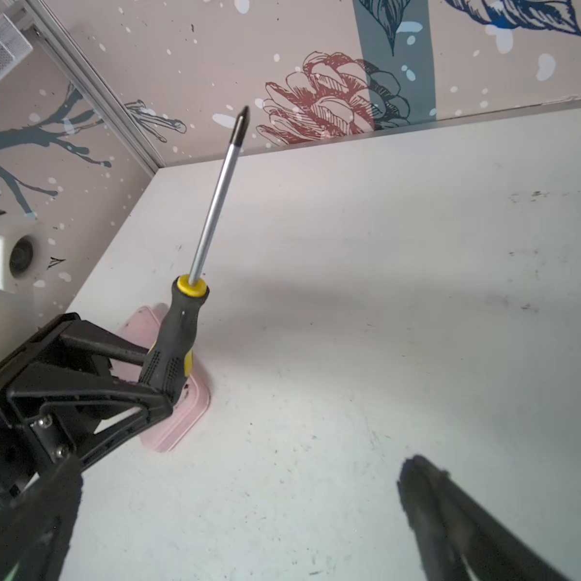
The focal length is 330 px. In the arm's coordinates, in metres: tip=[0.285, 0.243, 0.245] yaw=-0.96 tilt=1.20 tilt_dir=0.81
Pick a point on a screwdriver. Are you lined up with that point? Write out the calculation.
Screwdriver: pixel (168, 361)
Spot straight below the gripper: (374, 534)
Gap right in the image ≈ -0.054 m
Gap up in the image ≈ 0.057 m
Image right, in the arm's axes = (cos(yaw), sin(yaw)) = (cos(-0.96), sin(-0.96)) = (0.574, -0.819)
Image up, in the arm's axes = (-sin(yaw), cos(yaw)) = (0.819, 0.574)
Move = gap right × image right + gap up × image up = -0.054 × (0.574, -0.819) + 0.057 × (0.819, 0.574) = (0.016, 0.077) m
Goal = tip + move = (0.285, 0.243) + (0.016, 0.077) = (0.301, 0.320) m
Distance to move = √(0.016² + 0.077²) = 0.079 m
Lined up (within 0.02 m)? 0.079 ≥ 0.02, so no
